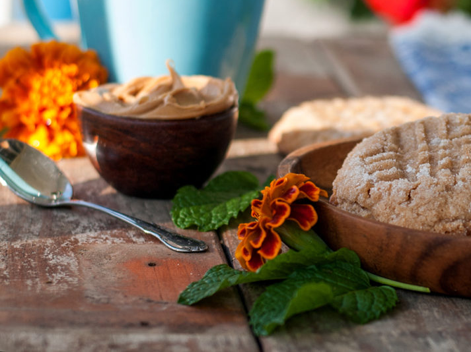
hey which is further back, the peanut butter in bowl at [158, 130] or the blue ceramic mug
Return JSON.
=> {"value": "blue ceramic mug"}
distance the sugar-coated cookie at [444, 174] and the swirl of peanut butter at [162, 96]
[cm] Return JSON.
=> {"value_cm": 12.2}
the spot at [459, 57] vs the mint sprig at [283, 271], which is further away
Return JSON.
=> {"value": "spot at [459, 57]"}
Could you estimate how far the sugar-coated cookie at [444, 174] is from the camera (cm)? Return JSON.
=> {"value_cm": 38.4}
Report the depth value at the swirl of peanut butter. [cm] Return JSON.
=> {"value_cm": 43.9}
Camera distance of the spot at [368, 180] (cm)? Return JSON.
=> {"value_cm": 38.8}
If I'm looking through this camera, how far away is the spot at [15, 211] (cm)? Return JSON.
=> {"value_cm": 43.3}
